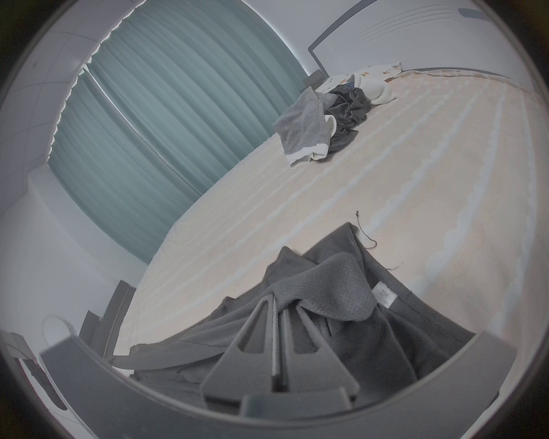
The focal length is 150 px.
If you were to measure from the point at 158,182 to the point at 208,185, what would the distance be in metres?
0.588

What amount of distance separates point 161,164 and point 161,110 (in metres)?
0.563

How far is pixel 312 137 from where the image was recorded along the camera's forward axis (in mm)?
304

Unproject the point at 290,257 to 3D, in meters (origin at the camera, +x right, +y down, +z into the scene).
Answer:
(0.017, 0.041, 0.158)

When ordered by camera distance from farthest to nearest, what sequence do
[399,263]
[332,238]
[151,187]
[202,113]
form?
[151,187] → [202,113] → [332,238] → [399,263]

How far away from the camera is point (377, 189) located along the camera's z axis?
0.166 m

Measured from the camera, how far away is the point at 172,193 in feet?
4.843

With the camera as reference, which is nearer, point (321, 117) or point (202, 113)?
point (321, 117)

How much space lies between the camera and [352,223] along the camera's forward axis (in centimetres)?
15.8

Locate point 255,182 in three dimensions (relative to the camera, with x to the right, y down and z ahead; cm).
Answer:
(-6.1, -12.2, 47.8)

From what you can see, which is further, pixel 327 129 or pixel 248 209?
pixel 248 209

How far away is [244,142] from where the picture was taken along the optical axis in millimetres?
1375

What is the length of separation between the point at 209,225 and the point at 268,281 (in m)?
0.400

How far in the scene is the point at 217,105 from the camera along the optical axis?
3.718 ft

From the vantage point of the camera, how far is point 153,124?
1054mm

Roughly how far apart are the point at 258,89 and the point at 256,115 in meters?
0.264

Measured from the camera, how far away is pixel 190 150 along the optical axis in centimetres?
129.8

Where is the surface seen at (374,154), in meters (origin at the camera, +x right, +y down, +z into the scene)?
(0.170, -0.110, 0.210)

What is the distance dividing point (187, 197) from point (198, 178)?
0.276m

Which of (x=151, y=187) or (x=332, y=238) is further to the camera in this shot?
(x=151, y=187)

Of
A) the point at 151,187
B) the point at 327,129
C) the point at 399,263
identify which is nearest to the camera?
the point at 399,263

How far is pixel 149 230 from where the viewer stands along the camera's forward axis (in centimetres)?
163.3

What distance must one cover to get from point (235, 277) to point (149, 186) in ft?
6.007
